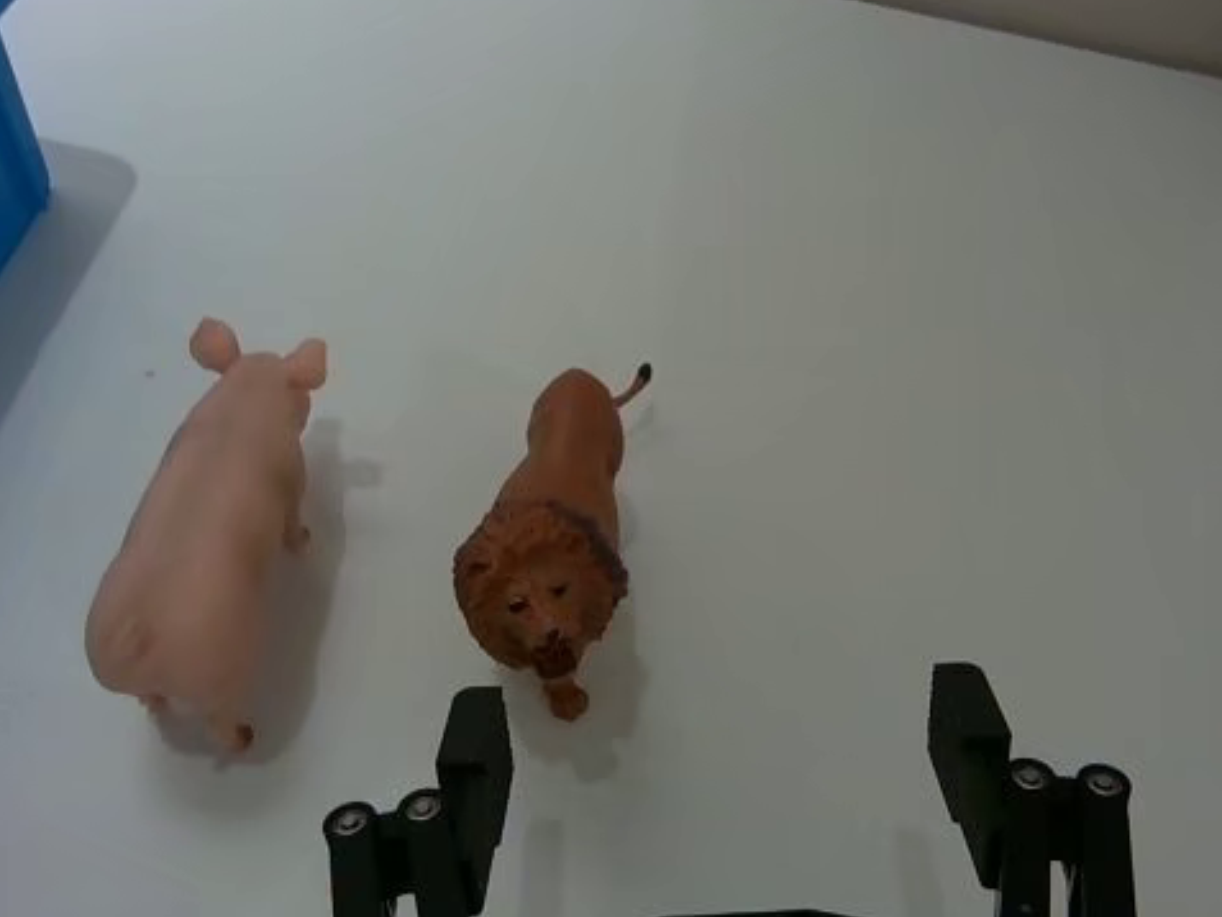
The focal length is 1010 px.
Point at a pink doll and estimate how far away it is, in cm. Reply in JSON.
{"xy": [193, 582], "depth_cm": 19.4}
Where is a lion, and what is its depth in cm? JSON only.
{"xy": [557, 528], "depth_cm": 18.8}
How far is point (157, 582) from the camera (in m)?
0.191
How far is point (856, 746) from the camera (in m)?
0.245
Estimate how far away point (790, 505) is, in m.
0.286
